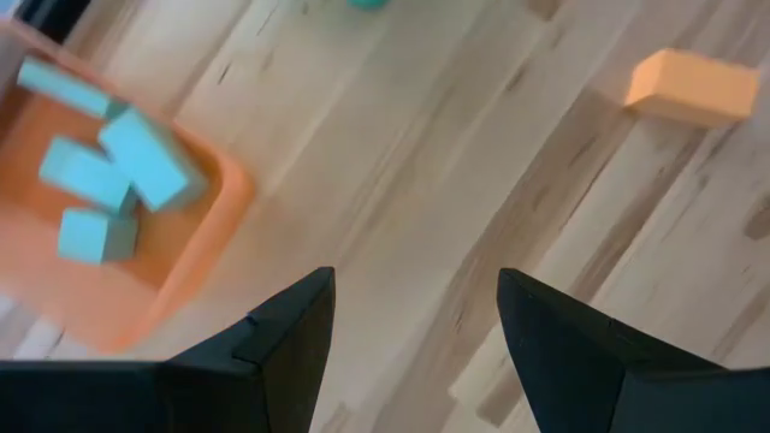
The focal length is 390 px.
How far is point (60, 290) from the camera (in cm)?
26.8
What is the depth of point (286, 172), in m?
0.271
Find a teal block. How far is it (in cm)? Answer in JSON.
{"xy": [142, 148], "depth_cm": 23.9}
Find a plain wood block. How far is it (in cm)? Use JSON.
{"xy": [693, 89], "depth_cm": 23.4}
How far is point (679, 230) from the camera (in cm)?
26.4
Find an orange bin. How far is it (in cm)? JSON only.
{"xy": [113, 300], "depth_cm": 26.4}
